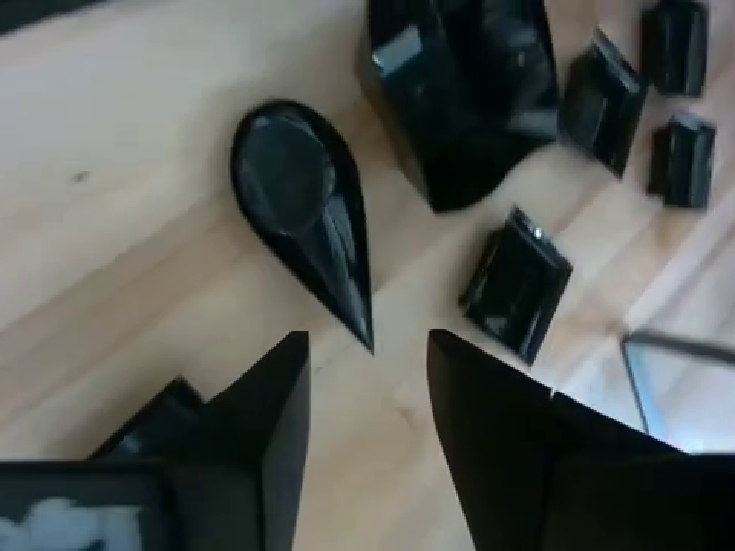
| closer: the spot at pixel <512, 469> or the spot at pixel <97, 375> | The spot at pixel <512, 469>. |
| measured depth of the larger angular dish near <466, 92> | 21.4 cm. |
| the teardrop plate near <302, 210> to the spot at pixel <512, 469> dist | 12.8 cm. |
| the teardrop plate near <302, 210> depth from viewpoint | 18.1 cm. |
| sensor-to-spot at pixel <141, 320> distance | 16.2 cm. |
| range to the spot at pixel <268, 365> | 8.6 cm. |
